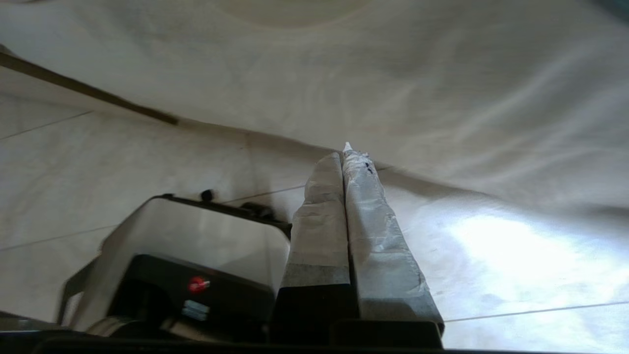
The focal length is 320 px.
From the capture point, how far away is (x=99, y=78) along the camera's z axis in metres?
0.336

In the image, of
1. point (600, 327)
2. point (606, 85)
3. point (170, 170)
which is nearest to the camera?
point (606, 85)

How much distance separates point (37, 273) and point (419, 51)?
1172mm

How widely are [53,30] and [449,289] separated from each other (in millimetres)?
715

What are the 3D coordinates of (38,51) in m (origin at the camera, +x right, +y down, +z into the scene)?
(-0.295, -0.133, 0.330)

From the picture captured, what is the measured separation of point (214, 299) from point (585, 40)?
0.537m

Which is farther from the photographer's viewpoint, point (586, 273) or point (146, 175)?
point (146, 175)

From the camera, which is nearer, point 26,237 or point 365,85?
point 365,85

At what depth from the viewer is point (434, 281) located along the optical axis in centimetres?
63.9

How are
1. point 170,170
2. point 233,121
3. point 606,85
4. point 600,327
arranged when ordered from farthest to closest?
1. point 170,170
2. point 600,327
3. point 233,121
4. point 606,85

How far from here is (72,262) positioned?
0.873 m

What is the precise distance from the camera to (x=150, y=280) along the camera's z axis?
0.533 meters

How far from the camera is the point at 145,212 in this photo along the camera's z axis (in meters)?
0.537

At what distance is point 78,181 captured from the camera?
89.0cm

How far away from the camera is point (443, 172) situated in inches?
13.56

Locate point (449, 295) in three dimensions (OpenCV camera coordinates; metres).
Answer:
(0.265, 0.235, 0.628)

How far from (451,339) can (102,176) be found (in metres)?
0.955

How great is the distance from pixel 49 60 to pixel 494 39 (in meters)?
0.424

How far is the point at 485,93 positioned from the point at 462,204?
0.463 metres

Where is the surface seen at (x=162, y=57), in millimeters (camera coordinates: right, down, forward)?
(-138, -107, 280)

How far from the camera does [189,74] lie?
0.933 feet

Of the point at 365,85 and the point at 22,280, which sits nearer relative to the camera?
the point at 365,85

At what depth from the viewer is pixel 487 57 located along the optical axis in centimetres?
21.2
